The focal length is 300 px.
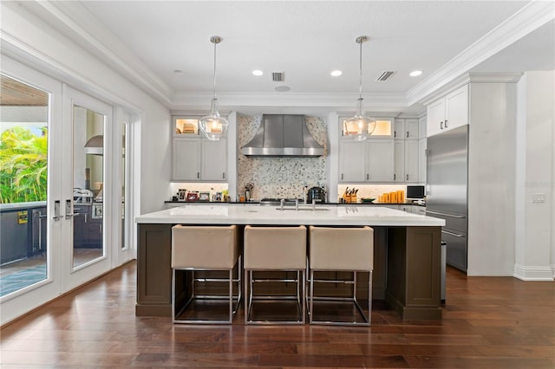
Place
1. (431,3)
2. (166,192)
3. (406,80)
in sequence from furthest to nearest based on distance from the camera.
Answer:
1. (166,192)
2. (406,80)
3. (431,3)

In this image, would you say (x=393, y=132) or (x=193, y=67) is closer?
(x=193, y=67)

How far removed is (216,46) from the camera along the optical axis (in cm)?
361

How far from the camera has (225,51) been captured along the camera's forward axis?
3.75 metres

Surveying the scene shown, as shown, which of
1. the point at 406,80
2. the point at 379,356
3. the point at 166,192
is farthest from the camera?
the point at 166,192

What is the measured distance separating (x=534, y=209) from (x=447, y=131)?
1475 mm

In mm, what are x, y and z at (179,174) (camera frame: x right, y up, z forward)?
(-1942, 197, 5961)

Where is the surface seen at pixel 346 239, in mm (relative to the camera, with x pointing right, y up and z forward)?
(569, -454, 2492)

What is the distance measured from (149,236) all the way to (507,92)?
4.68 meters

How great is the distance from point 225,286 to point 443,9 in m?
3.41

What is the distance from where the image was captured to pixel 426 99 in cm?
501

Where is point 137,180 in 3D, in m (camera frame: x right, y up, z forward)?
(-2.16, 0.06, 4.66)

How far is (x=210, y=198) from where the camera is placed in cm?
612

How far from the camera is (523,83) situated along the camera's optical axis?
388 cm

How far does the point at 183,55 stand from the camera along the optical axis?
3.89 meters

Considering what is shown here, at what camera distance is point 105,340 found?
7.38 ft

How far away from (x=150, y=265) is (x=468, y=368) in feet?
8.30

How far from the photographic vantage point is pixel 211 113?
334 cm

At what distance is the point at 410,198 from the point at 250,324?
4475 millimetres

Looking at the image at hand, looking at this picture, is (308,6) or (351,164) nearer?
(308,6)

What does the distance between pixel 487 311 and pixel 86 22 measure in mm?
4695

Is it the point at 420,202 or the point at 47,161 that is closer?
the point at 47,161

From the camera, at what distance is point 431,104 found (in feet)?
16.6
